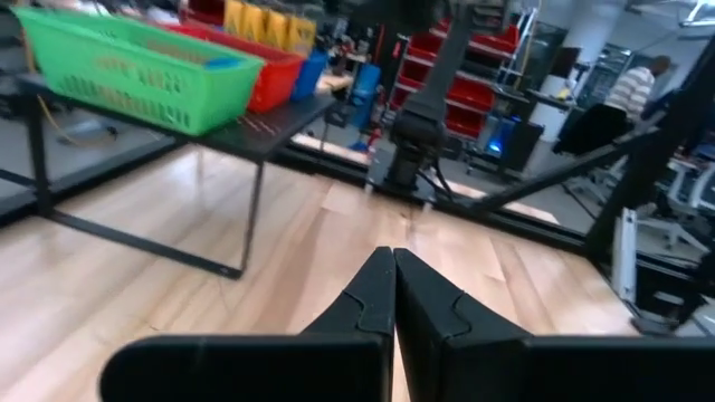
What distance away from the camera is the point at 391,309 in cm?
6.9

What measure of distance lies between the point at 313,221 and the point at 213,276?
169 mm

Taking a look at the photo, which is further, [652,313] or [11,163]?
[11,163]

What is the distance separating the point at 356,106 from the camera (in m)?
3.571

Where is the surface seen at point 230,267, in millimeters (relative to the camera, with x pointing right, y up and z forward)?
(-131, -64, 364)

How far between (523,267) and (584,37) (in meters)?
4.406

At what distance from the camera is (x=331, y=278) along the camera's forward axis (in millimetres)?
396

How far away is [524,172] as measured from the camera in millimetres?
3889

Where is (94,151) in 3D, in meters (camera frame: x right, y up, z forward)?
(-1.593, 0.317, 2.145)

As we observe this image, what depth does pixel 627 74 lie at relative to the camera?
351.0 cm

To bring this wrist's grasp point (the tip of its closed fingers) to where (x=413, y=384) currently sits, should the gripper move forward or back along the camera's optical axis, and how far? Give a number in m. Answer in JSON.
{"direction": "back", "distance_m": 0.030}

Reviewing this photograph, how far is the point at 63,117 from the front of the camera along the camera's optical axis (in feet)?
7.837

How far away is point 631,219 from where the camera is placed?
1.939 feet

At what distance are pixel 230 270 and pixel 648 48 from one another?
4984 mm

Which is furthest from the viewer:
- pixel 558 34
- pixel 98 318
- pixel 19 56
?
pixel 558 34

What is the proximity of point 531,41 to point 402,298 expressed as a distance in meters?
4.477

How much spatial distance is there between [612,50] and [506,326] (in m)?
4.713

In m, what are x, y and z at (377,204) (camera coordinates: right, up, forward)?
(0.027, -0.001, 0.595)

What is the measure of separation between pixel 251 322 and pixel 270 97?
0.766 ft

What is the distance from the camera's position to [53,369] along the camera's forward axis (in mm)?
235

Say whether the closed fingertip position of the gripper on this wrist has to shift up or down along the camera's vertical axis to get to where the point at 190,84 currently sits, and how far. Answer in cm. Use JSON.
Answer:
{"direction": "up", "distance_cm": 10.7}

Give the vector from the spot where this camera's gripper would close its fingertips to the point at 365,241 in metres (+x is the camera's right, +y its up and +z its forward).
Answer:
(-0.003, -0.031, 0.376)

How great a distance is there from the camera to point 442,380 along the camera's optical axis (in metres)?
0.060

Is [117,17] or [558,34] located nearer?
[117,17]

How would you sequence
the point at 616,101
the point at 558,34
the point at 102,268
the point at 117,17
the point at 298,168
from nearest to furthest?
the point at 102,268 → the point at 117,17 → the point at 298,168 → the point at 616,101 → the point at 558,34

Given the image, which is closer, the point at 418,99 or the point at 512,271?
the point at 512,271

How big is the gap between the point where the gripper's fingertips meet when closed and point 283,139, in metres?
0.263
